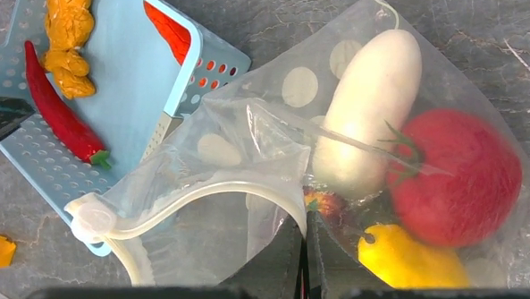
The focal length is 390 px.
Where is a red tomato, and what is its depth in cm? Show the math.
Position in the image: (454, 206)
Edges: (433, 244), (474, 116)
Span in the image = √((474 − 433)² + (244 − 116)²) = 134 px
True span ≈ 8.4 cm
Depth = focal length × true span / span in the image = 390 × 8.4 / 134 = 24.4 cm
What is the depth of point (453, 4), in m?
0.270
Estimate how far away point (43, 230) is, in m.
0.499
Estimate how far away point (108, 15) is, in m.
0.419
